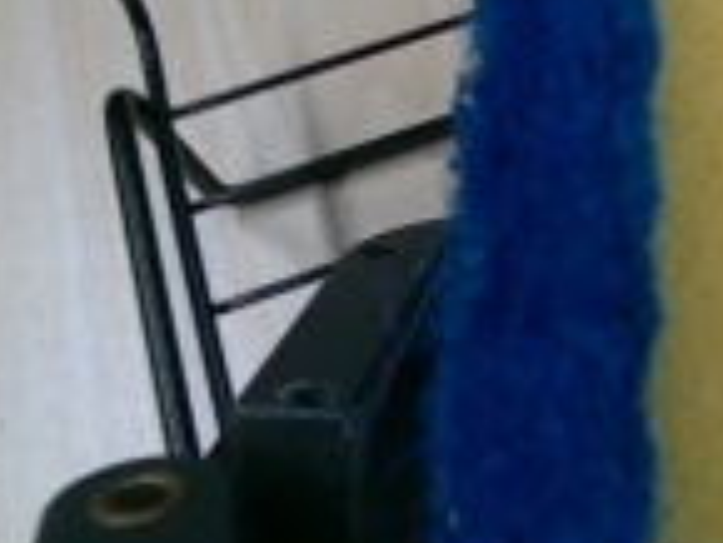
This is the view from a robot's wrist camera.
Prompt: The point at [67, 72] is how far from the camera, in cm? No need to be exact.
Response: 24 cm

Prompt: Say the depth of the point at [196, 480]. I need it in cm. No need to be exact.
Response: 8 cm

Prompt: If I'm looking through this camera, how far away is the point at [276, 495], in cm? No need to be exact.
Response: 8 cm

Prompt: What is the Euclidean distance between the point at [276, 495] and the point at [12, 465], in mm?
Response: 143 mm

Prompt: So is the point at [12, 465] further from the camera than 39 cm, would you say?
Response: no

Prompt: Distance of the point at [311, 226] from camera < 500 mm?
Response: yes

